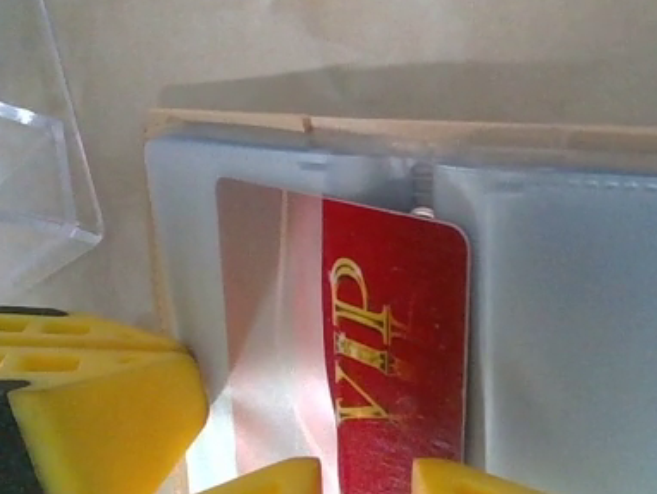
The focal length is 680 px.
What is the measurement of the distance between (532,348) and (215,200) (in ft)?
0.239

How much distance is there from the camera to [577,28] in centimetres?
8.8

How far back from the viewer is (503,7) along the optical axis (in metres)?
0.095

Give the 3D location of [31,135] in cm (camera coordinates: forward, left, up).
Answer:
(19.4, 8.3, 3.2)

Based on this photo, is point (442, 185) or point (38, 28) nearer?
point (442, 185)

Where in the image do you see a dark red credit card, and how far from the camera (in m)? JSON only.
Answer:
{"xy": [401, 333], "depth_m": 0.103}

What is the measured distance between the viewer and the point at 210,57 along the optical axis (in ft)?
0.466

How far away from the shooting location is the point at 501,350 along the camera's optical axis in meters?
0.092

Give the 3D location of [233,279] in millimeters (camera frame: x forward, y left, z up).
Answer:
(136, 19, -6)

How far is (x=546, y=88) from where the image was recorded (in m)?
0.092

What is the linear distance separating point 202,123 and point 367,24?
0.161 feet

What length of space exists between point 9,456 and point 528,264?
86 mm

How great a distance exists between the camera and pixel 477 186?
0.095m

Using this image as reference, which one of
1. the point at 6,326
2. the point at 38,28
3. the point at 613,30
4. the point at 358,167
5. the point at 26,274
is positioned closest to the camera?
the point at 613,30

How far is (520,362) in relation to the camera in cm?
9.0

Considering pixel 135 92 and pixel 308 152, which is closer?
pixel 308 152

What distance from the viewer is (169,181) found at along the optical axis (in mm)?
150

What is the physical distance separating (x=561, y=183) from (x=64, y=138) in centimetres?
14.9
